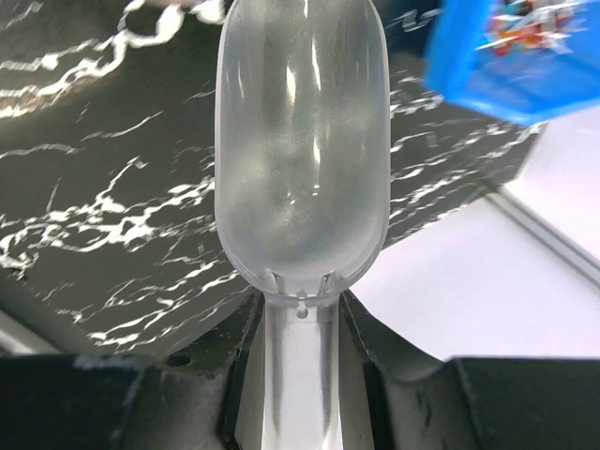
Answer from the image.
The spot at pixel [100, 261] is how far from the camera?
~317 mm
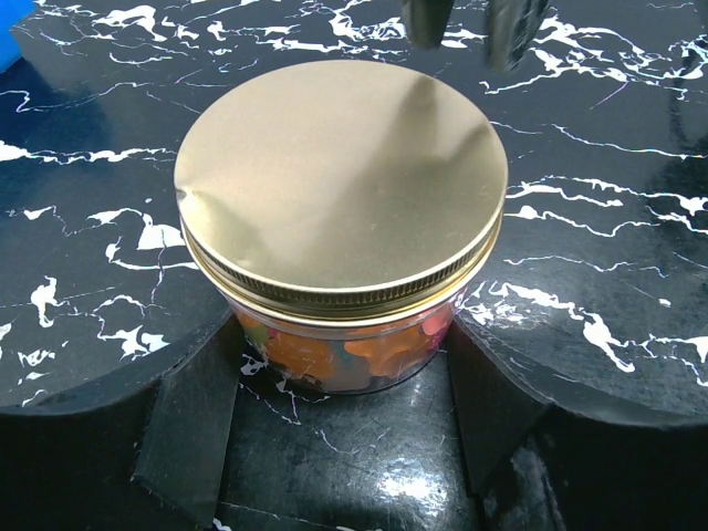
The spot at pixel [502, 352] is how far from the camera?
~106 mm
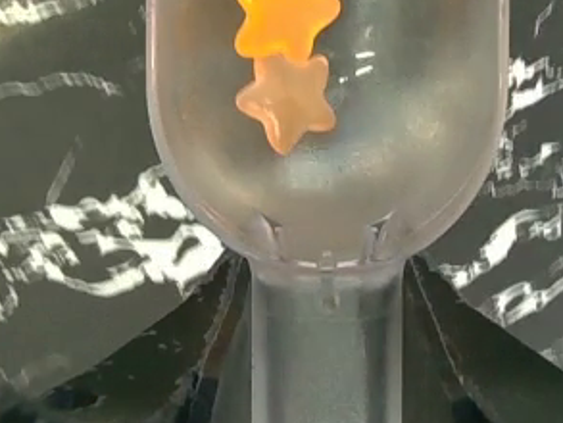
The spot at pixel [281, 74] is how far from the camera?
~118 mm
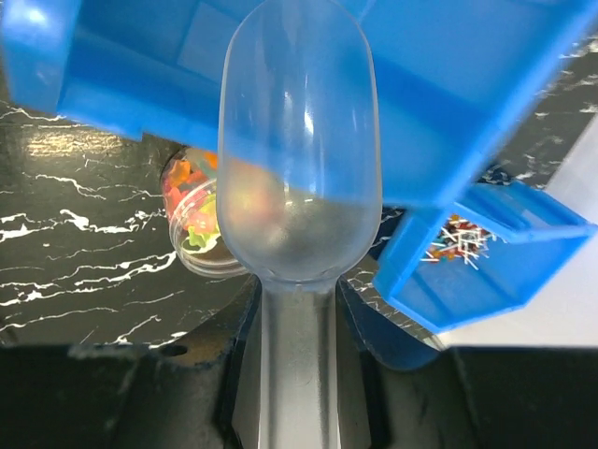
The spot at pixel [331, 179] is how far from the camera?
~117 mm
